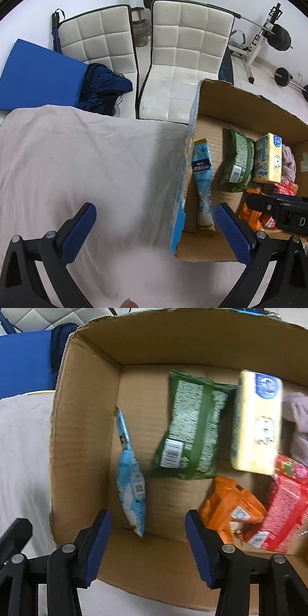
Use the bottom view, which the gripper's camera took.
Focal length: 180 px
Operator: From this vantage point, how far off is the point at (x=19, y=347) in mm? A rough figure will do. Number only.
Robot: 417
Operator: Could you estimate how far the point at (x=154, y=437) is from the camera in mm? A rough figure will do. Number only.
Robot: 218
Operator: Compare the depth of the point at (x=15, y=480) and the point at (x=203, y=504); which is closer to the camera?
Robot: point at (x=203, y=504)
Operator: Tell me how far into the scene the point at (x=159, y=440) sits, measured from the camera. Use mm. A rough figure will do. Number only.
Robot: 216
